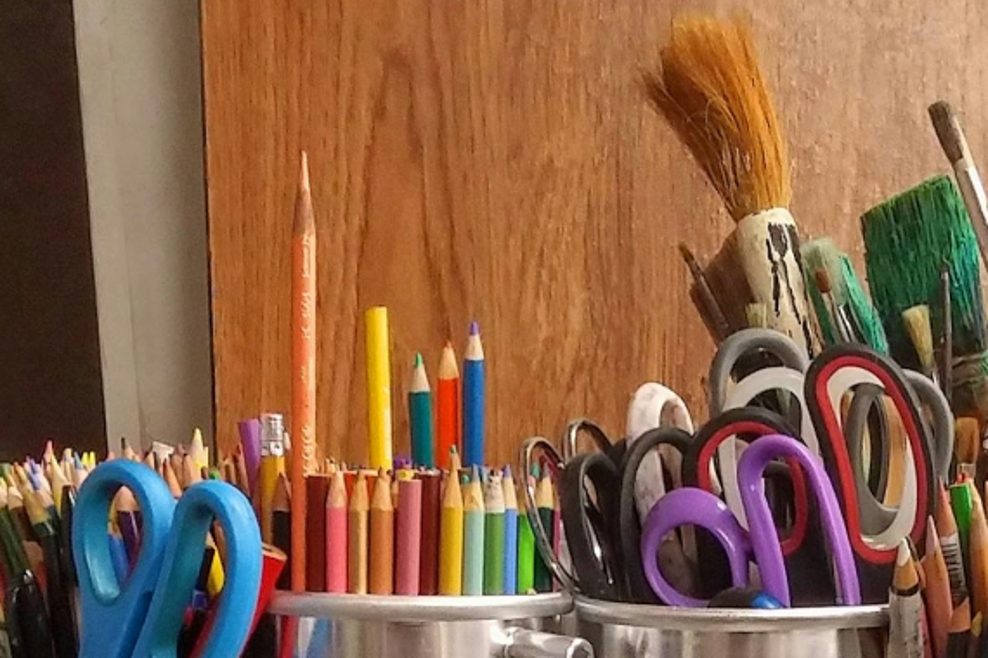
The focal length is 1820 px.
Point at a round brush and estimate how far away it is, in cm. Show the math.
Position in the image: (737, 168)
Edges: (692, 14), (799, 343)
Size in pixels = √((799 - 692)² + (343 - 14)²) = 346 px
Actual size ≈ 13.0 cm
Distance = focal length · actual size / size in pixels = 1820 · 13.0 / 346 = 68.4 cm
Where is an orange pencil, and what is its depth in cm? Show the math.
Position in the image: (304, 374)
Edges: (300, 584), (304, 153)
Size in pixels = √((304 - 300)² + (584 - 153)²) = 431 px
Actual size ≈ 14.2 cm
Distance = focal length · actual size / size in pixels = 1820 · 14.2 / 431 = 60.0 cm
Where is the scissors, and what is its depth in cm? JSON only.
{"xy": [158, 601], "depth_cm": 57.0}
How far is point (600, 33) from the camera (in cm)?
82.3
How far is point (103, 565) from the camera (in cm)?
58.5
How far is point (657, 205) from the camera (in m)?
0.83
